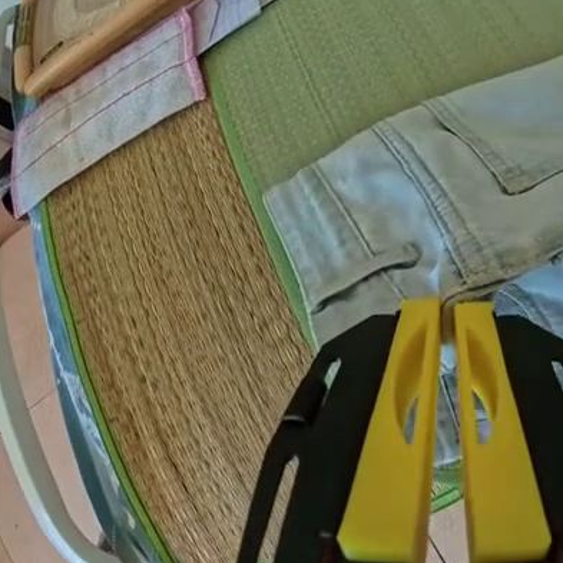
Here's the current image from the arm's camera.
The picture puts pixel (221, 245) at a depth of 15 inches.
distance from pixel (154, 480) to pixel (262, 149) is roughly 13 inches
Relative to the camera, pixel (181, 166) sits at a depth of 16 inches.
